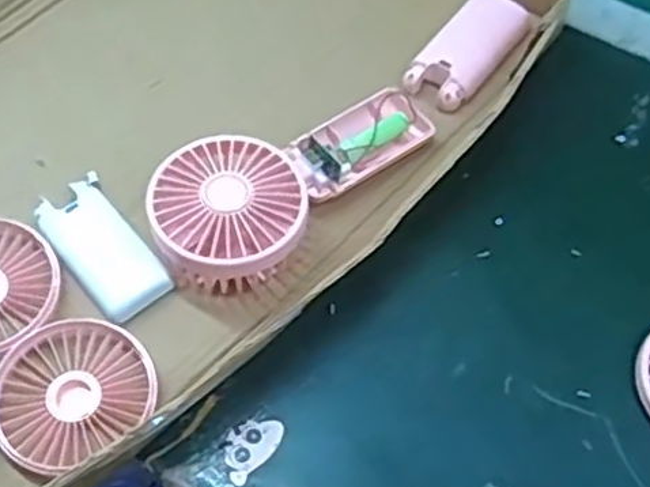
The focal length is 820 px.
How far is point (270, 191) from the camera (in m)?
0.46
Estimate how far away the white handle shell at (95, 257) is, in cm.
48.1
